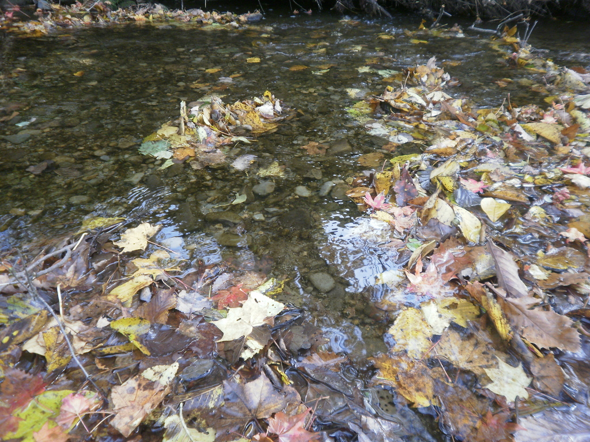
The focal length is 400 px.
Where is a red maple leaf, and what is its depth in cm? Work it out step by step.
Position in the image: (428, 281)
Opposite edges: (406, 270), (451, 294)
Apparent span = sqrt((451 - 406)^2 + (294 - 270)^2) = 51 px
Actual span: about 9.7 cm
Distance from the camera = focal length * actual span / apparent span = 400 * 9.7 / 51 = 76.1 cm
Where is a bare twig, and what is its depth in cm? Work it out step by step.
Position in the image: (58, 321)
Opposite edges: (18, 251), (104, 399)
Apparent span = sqrt((104 - 18)^2 + (399 - 251)^2) = 171 px
Actual span: about 27.6 cm
Distance from the camera = focal length * actual span / apparent span = 400 * 27.6 / 171 = 64.6 cm
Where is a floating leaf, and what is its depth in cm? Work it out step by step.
Position in the image: (507, 271)
Opposite edges: (490, 240), (521, 297)
Apparent span = sqrt((521 - 490)^2 + (297 - 240)^2) = 65 px
Actual span: about 11.5 cm
Distance from the camera = focal length * actual span / apparent span = 400 * 11.5 / 65 = 70.8 cm
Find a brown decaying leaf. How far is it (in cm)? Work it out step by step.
Position in the image: (541, 324)
Opposite edges: (498, 300), (579, 346)
Apparent span = sqrt((579 - 498)^2 + (346 - 300)^2) = 93 px
Actual span: about 14.9 cm
Distance from the camera = focal length * actual span / apparent span = 400 * 14.9 / 93 = 64.1 cm
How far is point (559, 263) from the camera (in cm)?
77.9
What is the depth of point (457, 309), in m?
0.71
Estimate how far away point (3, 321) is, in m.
0.68
